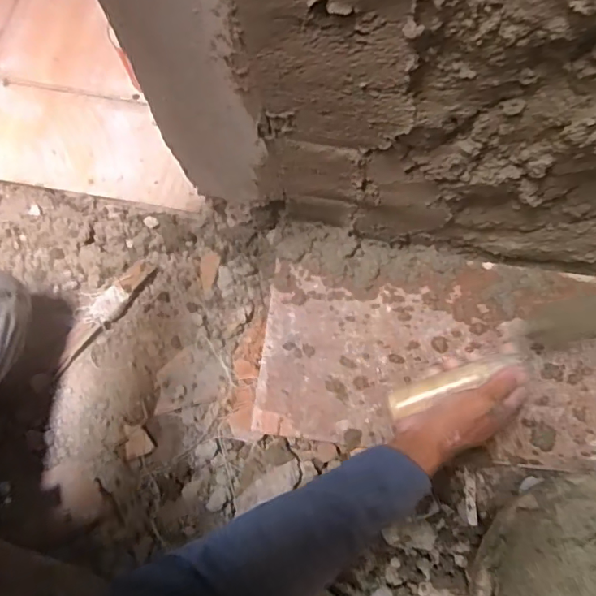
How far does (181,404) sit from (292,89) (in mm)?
433

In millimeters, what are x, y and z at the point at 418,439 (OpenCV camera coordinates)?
(111, 130, 458)

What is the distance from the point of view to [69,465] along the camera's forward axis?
0.665 metres

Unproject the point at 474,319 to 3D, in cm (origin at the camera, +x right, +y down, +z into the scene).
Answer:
(23.7, 2.9, 66.7)

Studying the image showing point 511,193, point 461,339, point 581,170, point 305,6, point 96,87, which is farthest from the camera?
point 96,87

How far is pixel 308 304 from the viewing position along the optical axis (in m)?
0.673

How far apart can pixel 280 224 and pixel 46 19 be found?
1.905 ft

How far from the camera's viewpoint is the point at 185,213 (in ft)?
2.548

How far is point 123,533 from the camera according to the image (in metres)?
0.643

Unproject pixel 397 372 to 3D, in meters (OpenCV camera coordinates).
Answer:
(0.129, 0.096, 0.648)

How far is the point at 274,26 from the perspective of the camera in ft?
1.262

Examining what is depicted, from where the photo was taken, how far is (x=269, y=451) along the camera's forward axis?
2.141 ft

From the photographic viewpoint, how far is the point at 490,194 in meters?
0.545

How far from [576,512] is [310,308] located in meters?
0.385

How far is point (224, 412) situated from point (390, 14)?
506 mm

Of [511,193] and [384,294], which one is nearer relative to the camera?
[511,193]

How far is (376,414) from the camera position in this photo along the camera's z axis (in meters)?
0.634

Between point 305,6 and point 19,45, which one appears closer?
point 305,6

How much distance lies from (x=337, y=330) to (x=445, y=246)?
20.6 centimetres

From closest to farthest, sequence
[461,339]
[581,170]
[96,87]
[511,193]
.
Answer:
[581,170] → [511,193] → [461,339] → [96,87]

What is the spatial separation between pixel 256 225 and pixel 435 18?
0.418 m

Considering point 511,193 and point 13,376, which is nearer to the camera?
point 511,193

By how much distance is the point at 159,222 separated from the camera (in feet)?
2.565
